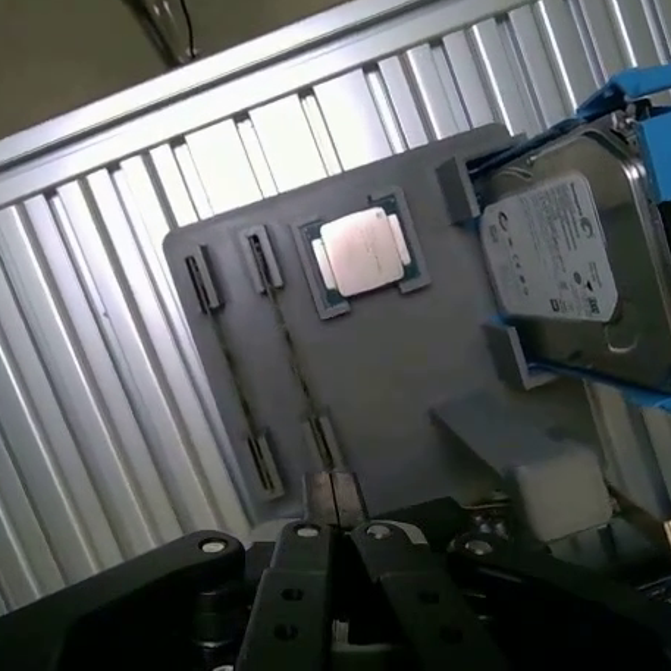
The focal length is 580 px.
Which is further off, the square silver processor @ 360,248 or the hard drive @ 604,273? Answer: the square silver processor
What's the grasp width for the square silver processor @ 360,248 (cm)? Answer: 4.8 centimetres
